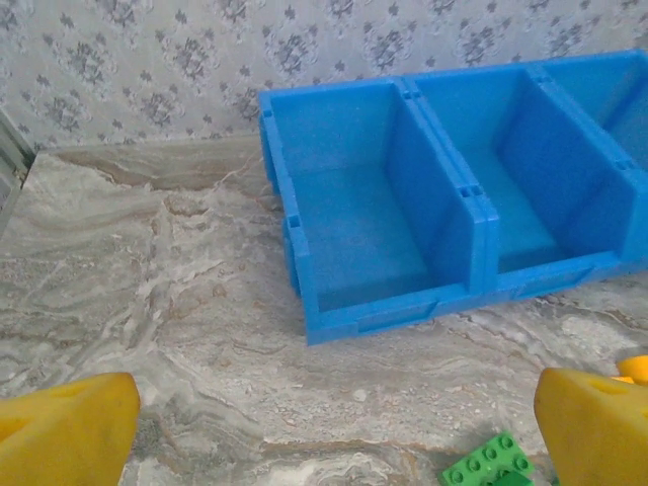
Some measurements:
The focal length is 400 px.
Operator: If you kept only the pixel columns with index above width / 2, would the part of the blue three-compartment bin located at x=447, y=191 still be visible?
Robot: yes
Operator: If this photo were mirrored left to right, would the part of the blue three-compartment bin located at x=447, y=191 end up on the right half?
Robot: no
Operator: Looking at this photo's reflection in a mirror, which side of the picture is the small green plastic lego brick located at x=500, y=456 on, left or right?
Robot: left
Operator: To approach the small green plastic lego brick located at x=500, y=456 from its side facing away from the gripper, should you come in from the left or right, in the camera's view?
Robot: right
